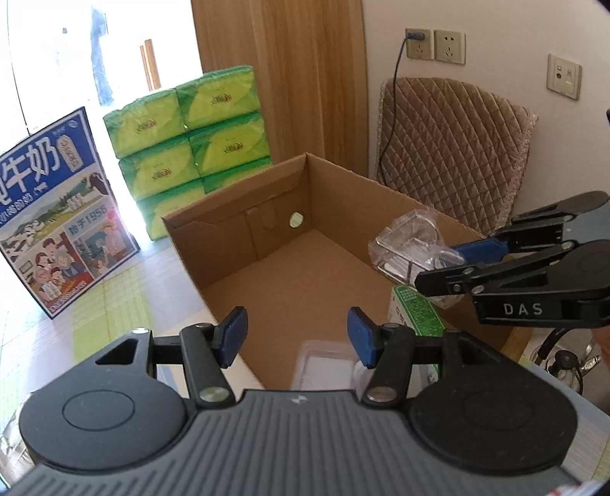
Query: Seen from the camera, which is farther off, the green box located at column 416, row 305 or the cardboard box located at column 235, row 236?
(1) the cardboard box
(2) the green box
Result: (1)
Query: Is the quilted cushion located at column 454, row 152 in front of pixel column 95, row 104, as seen from the camera?
(1) No
(2) Yes
Result: (2)
Query: In the actual world, the quilted cushion located at column 454, row 152 is how far from pixel column 347, row 218?
(1) 131cm
(2) 43cm
(3) 75cm
Result: (2)
Query: What's the range from the camera to pixel column 347, row 218?
(1) 26cm
(2) 18cm
(3) 37cm
Result: (3)
